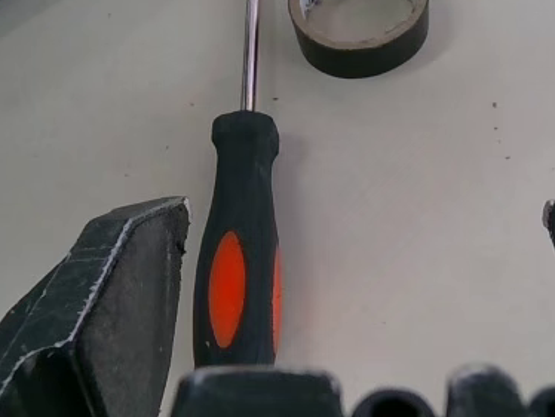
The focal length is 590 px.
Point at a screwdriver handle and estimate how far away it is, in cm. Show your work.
Pixel: (238, 296)
Edge pixels: (204, 238), (276, 238)
Size in pixels = 276 − 204 = 72 px
Physical size ≈ 2.2 cm
Depth = focal length × physical size ÷ size in pixels = 590 × 2.2 ÷ 72 = 18.0 cm
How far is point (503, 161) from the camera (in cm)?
19.8
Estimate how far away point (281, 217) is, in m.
0.199
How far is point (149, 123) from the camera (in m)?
0.218
